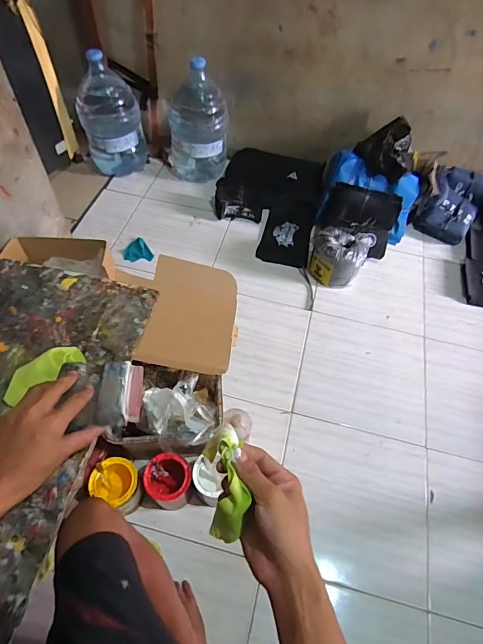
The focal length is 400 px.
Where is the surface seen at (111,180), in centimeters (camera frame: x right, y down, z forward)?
(-55.9, -61.0, 172.3)

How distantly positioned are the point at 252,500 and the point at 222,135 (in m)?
1.58

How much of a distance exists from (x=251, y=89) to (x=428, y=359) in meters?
1.21

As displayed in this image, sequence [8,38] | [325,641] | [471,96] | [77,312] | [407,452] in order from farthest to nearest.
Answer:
[471,96] → [8,38] → [407,452] → [77,312] → [325,641]

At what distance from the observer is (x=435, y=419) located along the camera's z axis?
124.8cm

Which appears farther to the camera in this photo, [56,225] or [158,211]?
[158,211]

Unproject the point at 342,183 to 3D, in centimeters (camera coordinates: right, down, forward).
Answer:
(37.7, -51.9, 149.4)

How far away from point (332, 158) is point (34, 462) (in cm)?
158.1

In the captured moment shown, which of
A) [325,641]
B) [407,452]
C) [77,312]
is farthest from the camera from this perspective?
[407,452]

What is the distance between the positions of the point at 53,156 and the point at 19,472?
1.58 meters

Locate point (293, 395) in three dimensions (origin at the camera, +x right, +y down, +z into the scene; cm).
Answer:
(15.9, 22.5, 121.6)

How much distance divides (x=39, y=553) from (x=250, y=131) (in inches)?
66.02

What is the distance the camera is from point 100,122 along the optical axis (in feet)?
5.20

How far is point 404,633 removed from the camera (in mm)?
913

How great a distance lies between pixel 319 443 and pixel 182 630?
574mm

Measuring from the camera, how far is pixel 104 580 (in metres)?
0.52

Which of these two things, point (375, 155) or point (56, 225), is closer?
point (56, 225)

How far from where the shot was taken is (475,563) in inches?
39.16

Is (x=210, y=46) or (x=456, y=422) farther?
(x=210, y=46)

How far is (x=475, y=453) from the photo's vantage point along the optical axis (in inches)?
46.58

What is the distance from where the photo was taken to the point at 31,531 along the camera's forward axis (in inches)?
16.72

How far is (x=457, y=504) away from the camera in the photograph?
1.14m

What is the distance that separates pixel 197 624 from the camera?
2.877 ft
